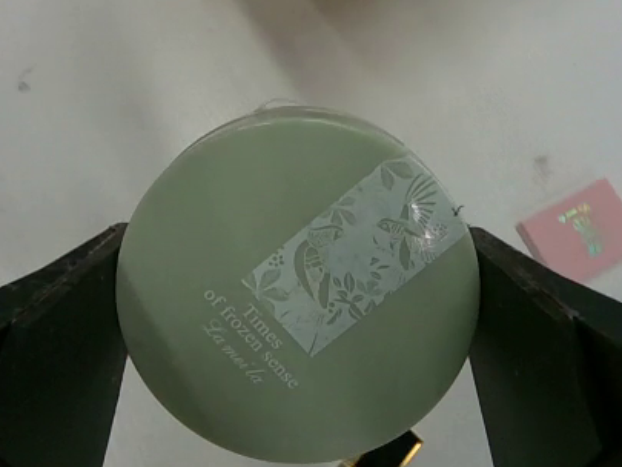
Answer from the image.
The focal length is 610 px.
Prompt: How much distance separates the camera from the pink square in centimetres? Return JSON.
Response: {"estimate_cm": 39.8}

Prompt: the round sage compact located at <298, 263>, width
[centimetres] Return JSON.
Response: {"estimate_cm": 7.3}

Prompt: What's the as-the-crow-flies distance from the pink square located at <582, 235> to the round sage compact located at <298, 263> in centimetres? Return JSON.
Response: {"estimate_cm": 34.0}

